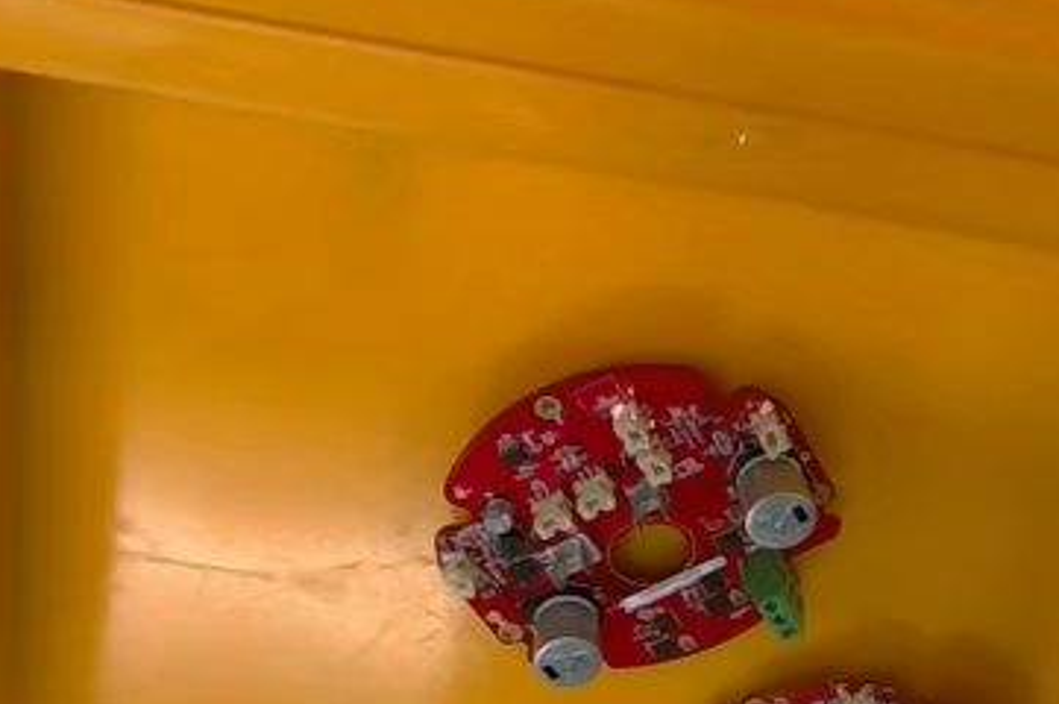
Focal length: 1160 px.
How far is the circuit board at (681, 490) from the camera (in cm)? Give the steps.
True span ~ 8.9 cm
Endpoints: (468, 597), (799, 432)
Span in pixels = sqrt((799 - 468)**2 + (597 - 432)**2) = 370 px
Depth = focal length * true span / span in pixels = 1160 * 8.9 / 370 = 27.9 cm
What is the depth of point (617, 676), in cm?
29.9
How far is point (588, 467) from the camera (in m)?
0.262
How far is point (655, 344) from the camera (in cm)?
26.7
